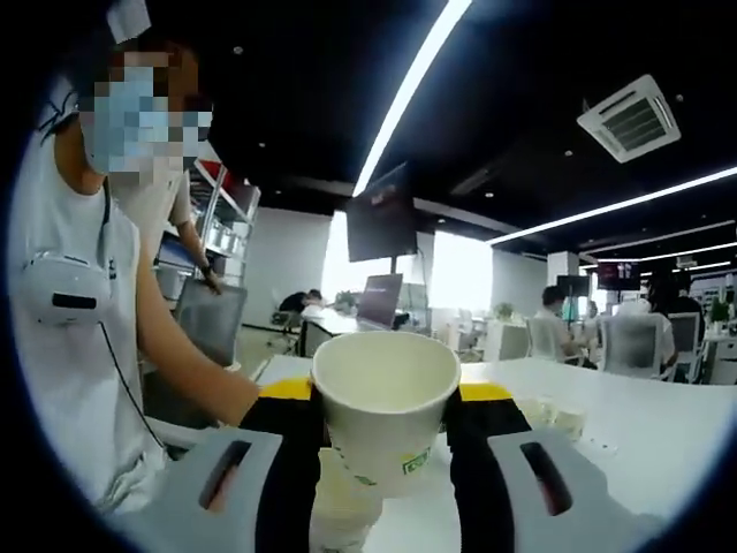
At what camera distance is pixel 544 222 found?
4.295 m

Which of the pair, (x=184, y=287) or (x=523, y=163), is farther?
(x=523, y=163)

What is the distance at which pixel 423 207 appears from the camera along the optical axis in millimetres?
4561

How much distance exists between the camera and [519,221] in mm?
4560

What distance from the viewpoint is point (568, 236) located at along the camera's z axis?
450.4cm

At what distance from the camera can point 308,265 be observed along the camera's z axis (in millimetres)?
4850

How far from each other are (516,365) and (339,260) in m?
4.387

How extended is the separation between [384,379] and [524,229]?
5.410 m

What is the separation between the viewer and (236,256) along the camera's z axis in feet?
9.397

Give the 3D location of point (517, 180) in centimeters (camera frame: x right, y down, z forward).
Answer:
(206.8, -132.9, 313.4)

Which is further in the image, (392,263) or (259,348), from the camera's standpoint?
(259,348)

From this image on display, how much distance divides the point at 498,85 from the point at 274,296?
16.181ft

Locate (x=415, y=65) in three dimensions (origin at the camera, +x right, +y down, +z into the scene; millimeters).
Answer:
(236, -1421, 1264)

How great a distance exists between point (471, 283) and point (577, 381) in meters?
5.173

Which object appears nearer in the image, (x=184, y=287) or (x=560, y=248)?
(x=184, y=287)

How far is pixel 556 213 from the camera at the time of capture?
3768mm

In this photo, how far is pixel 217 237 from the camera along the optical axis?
84.53 inches

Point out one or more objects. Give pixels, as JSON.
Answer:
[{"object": "white shirt", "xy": [69, 346]}]
